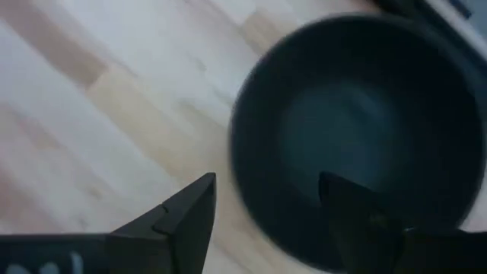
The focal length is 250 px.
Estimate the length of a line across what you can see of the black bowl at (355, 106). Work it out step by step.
Real size ~ 15.0 cm
Edges: (237, 181), (469, 92)
Size in pixels = sqrt((469 - 237)**2 + (181 - 92)**2) = 248 px
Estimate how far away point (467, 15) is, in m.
0.207
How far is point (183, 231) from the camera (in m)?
0.064
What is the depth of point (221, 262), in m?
0.210
